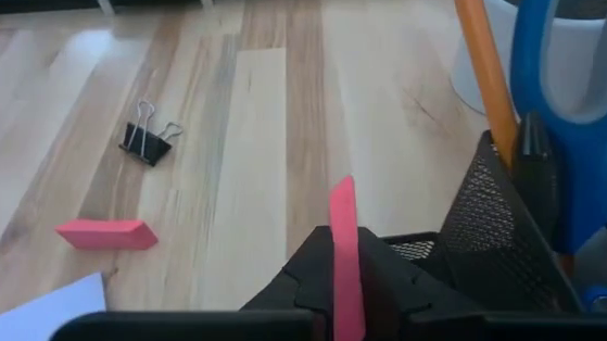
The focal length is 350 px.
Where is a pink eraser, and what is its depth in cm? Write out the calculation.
Pixel: (90, 235)
Edges: (59, 234), (153, 234)
Apparent size = 153 - 59 = 94 px
Real size ≈ 5.1 cm
Distance from the camera = focal length × real size / apparent size = 350 × 5.1 / 94 = 19.0 cm
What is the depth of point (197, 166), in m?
0.238
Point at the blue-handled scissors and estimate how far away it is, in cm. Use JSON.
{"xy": [590, 128], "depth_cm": 9.3}
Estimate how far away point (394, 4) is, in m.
0.354
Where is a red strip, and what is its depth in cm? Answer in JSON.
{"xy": [348, 308], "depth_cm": 8.3}
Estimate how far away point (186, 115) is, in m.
0.270
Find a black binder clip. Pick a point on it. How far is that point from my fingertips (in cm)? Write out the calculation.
Where the fingertips would meet: at (341, 239), depth ≈ 10.9 cm
Black binder clip: at (146, 144), depth ≈ 23.8 cm
Forward = object depth - fingertip depth = 23.8 - 10.9 = 12.9 cm
Right of the fingertips ≈ -12.0 cm
Down from the fingertips ≈ -4.1 cm
Total distance = √(forward² + right² + down²) = √(12.9² + (-12.0)² + (-4.1)²) = 18.1 cm
